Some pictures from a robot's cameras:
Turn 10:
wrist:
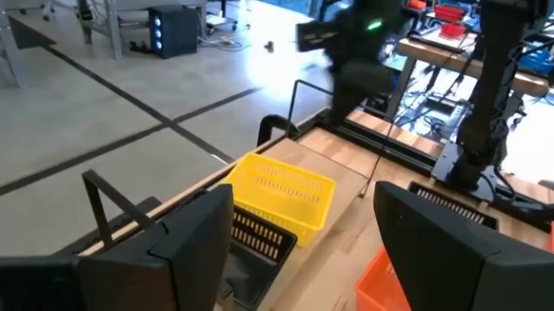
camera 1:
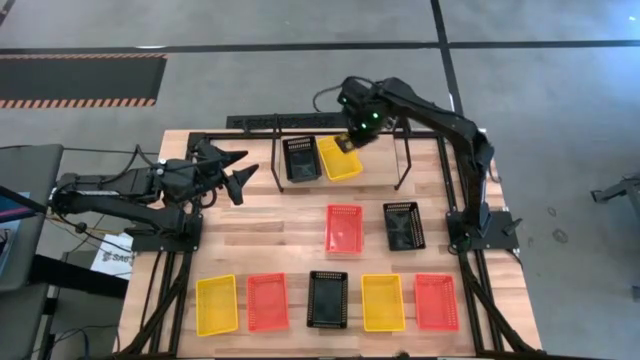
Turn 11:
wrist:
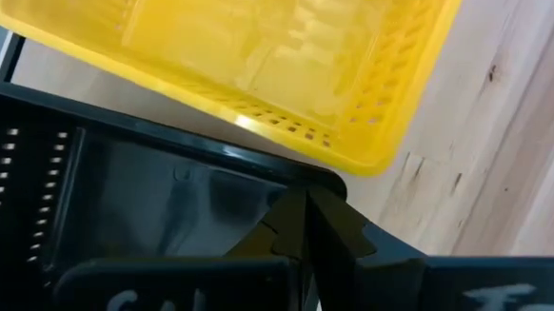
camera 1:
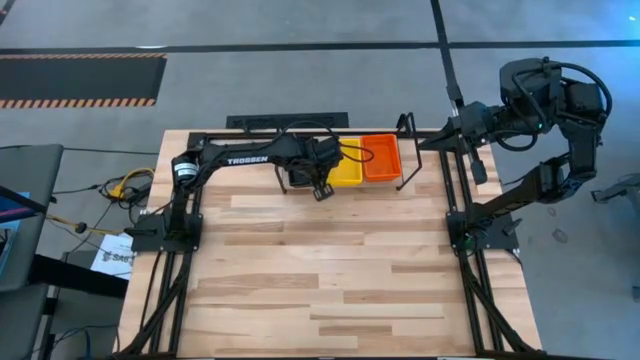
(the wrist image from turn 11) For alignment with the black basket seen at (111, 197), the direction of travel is left.
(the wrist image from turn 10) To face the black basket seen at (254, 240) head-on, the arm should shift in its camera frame down.
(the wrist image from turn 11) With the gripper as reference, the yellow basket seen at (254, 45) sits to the left.
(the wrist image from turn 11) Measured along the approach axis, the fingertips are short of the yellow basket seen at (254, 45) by 0.12 meters.
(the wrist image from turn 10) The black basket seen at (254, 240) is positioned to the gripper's left.
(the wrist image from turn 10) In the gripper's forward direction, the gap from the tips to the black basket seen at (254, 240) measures 0.25 meters.
